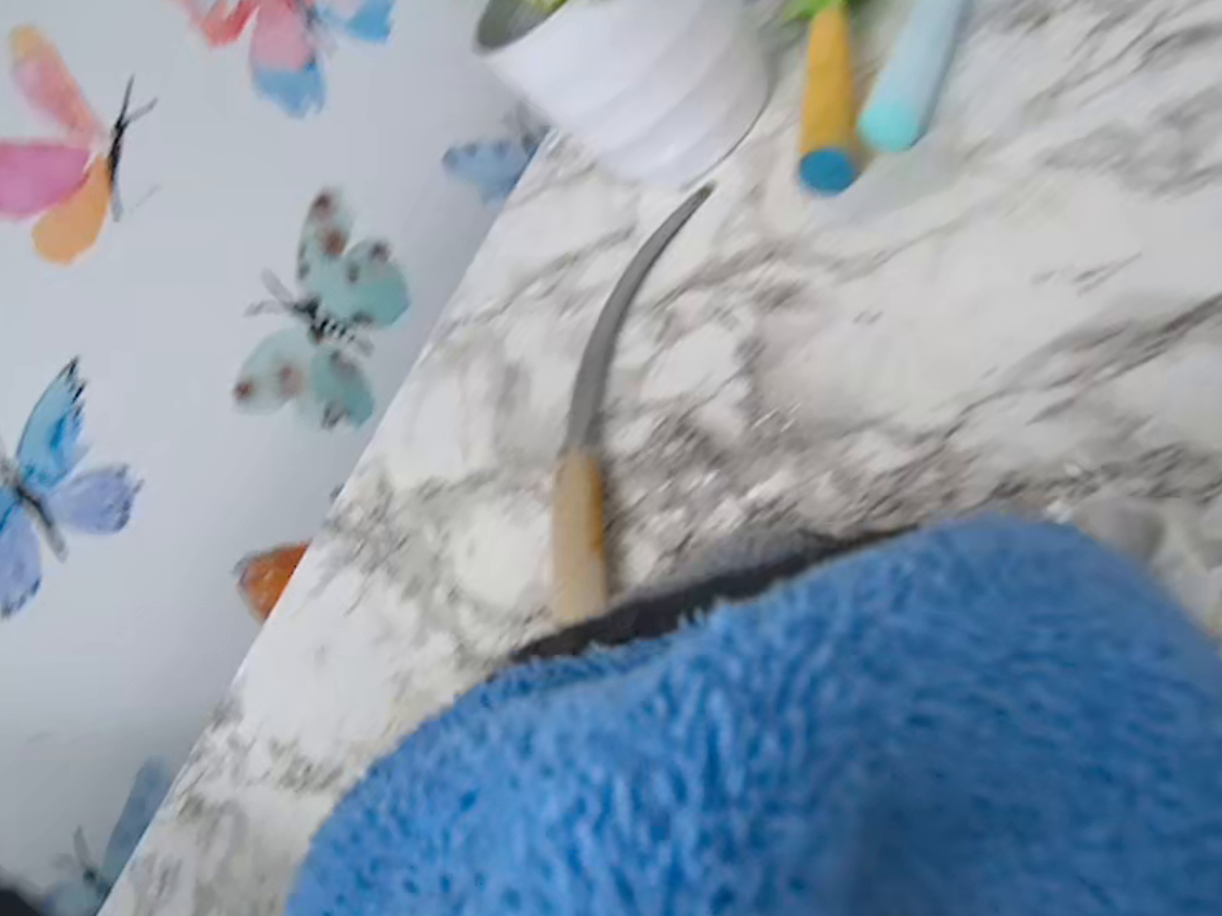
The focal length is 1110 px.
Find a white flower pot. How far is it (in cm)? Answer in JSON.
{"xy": [639, 63], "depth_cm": 52.1}
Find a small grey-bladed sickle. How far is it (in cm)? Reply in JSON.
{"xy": [606, 333], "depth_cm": 55.7}
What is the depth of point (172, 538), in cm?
69.4
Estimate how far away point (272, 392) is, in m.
0.723
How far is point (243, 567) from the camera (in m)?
0.720
